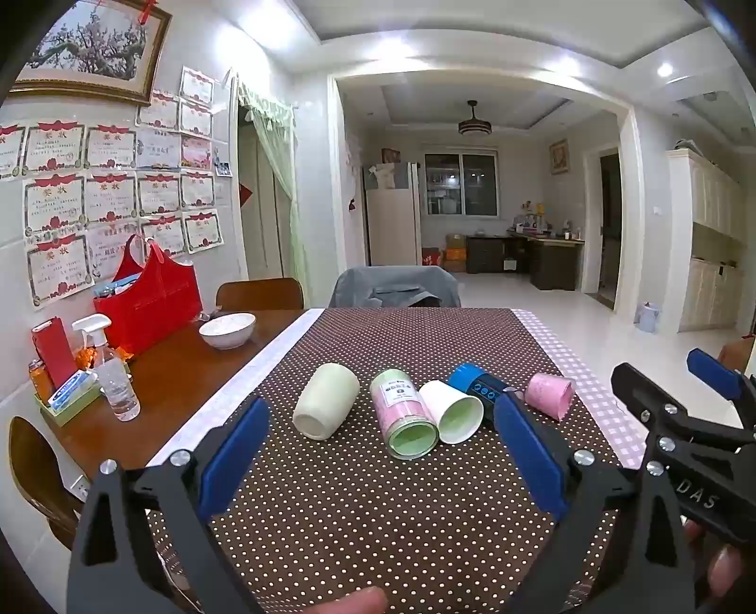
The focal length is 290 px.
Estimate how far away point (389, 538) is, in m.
0.232
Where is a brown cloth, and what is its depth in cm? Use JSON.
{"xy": [378, 495], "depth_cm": 28.9}
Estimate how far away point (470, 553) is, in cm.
20.2
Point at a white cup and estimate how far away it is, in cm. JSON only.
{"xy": [451, 411], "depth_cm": 37.3}
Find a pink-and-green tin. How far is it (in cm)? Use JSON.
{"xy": [403, 416], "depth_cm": 33.9}
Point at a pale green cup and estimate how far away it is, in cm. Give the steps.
Position in the image: (326, 401)
Edges: (304, 388), (347, 415)
Size in pixels = √((347 - 304)² + (415 - 388)²) = 51 px
Actual size ≈ 7.2 cm
Distance = focal length × actual size / size in pixels = 290 × 7.2 / 51 = 40.9 cm
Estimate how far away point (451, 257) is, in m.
4.807
